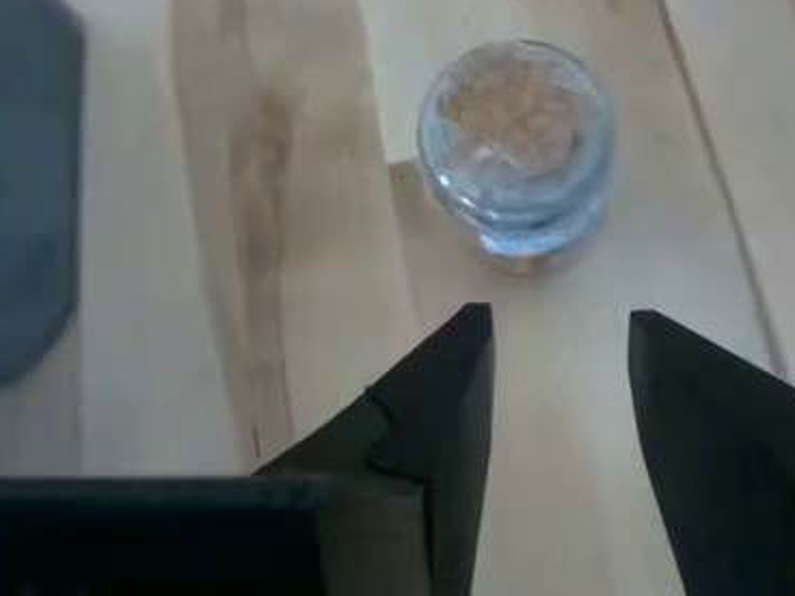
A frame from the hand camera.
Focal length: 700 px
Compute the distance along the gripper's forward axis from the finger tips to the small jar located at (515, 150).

about 3.1 centimetres

